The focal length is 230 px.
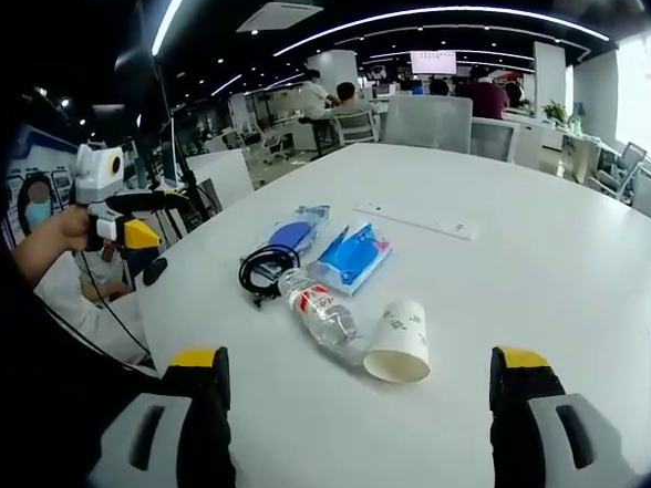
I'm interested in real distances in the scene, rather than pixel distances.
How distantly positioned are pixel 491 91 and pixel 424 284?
241.4cm

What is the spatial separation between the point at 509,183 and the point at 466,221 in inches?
12.79

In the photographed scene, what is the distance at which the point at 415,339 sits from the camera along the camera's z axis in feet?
0.712

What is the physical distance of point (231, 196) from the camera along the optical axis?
2.216m

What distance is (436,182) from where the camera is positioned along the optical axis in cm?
63.4

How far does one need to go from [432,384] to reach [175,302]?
516 mm

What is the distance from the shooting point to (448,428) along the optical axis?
170 millimetres

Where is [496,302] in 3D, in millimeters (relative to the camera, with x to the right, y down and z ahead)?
(255, 90, 279)

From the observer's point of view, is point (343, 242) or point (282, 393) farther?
point (343, 242)

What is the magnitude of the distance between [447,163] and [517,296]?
0.632 metres

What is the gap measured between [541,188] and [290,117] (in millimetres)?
4744

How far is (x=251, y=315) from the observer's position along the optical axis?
375 mm

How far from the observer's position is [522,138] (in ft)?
5.865

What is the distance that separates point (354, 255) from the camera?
400mm

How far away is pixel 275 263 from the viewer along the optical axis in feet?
1.489

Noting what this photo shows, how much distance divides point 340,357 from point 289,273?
149mm

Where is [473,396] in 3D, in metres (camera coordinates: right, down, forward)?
(0.165, 0.180, 0.190)

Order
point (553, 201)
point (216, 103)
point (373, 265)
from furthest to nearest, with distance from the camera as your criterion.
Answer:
1. point (216, 103)
2. point (553, 201)
3. point (373, 265)

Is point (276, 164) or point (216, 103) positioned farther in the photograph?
point (216, 103)

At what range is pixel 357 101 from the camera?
2.374m

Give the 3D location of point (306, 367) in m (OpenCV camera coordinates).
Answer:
(-0.029, 0.163, 0.281)

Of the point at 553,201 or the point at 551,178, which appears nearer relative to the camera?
the point at 553,201

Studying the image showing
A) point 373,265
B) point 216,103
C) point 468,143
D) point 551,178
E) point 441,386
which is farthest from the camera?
point 216,103
